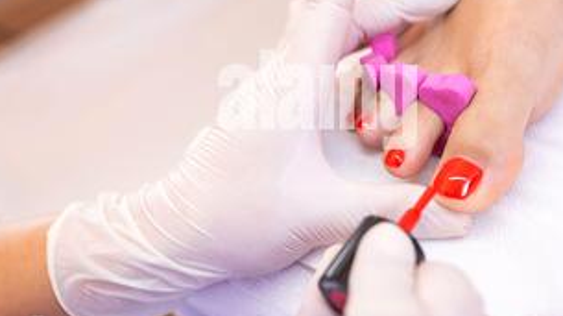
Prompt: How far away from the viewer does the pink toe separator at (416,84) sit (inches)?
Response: 19.4 in

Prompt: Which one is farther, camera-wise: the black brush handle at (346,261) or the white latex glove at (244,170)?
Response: the white latex glove

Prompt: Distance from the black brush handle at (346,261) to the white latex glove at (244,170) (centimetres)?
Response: 8.4 cm

